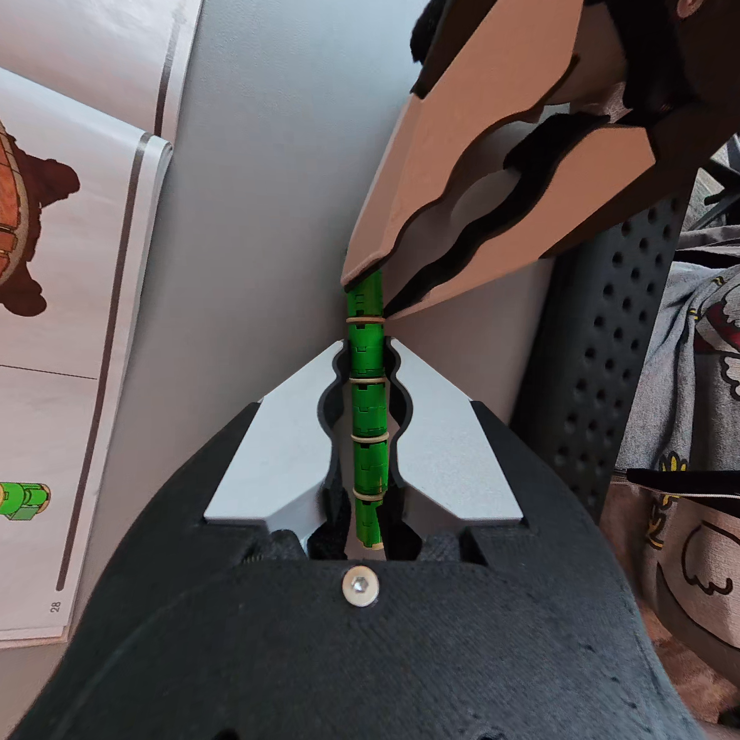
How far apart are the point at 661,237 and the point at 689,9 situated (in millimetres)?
193

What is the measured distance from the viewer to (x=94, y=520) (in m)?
0.121

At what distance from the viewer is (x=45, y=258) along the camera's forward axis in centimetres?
10.3

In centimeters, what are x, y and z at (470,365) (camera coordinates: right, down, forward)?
(6.1, -0.3, 18.9)

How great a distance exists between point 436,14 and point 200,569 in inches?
6.15

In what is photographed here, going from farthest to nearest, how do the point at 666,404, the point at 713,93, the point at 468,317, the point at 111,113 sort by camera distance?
1. the point at 666,404
2. the point at 468,317
3. the point at 111,113
4. the point at 713,93

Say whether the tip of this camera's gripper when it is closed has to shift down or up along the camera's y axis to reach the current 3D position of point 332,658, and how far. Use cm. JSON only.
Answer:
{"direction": "down", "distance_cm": 5.4}

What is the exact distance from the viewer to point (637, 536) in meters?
0.258

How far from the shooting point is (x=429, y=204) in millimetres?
103

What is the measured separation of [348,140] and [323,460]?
0.488 feet

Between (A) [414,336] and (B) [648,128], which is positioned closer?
(B) [648,128]

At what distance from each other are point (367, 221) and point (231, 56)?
3.67 inches

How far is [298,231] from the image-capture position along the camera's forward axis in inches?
5.58

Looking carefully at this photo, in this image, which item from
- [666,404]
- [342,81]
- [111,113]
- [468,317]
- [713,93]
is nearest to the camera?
[713,93]

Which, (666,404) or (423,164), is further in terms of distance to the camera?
(666,404)

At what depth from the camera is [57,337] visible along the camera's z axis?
0.109 meters

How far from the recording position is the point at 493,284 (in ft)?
0.624

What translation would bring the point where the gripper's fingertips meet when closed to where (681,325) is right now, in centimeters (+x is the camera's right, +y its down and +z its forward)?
(25.8, -2.3, 10.4)

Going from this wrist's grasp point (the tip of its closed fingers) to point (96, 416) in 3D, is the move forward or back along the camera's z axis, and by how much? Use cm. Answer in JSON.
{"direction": "back", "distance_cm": 3.5}

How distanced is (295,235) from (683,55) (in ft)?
0.431

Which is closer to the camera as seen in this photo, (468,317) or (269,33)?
(269,33)

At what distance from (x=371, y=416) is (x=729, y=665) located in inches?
12.67

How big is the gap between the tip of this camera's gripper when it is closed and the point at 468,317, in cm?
6.9

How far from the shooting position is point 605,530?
0.886 ft

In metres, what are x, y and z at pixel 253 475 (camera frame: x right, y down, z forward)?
(-0.028, 0.025, 0.073)

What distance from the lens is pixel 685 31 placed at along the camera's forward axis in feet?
0.252

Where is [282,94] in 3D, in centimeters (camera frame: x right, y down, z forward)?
(-3.8, -11.9, 13.3)
